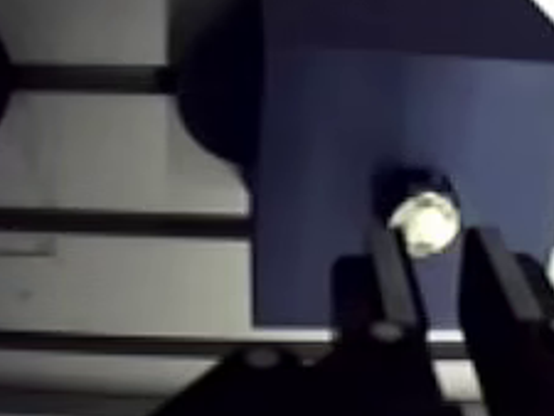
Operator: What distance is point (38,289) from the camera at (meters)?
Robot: 0.314 m
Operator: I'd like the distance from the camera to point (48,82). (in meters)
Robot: 0.283 m
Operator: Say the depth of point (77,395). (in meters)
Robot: 0.340 m
